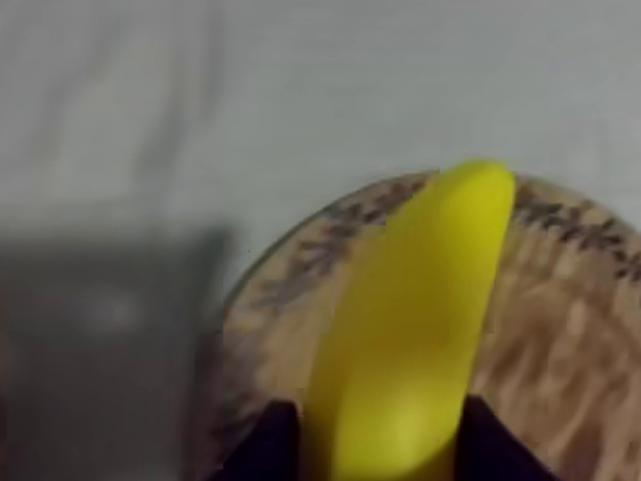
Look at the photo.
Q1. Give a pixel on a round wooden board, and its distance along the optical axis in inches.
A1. x=604, y=358, 14.0 in

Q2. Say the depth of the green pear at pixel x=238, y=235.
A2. This photo doesn't show any green pear.

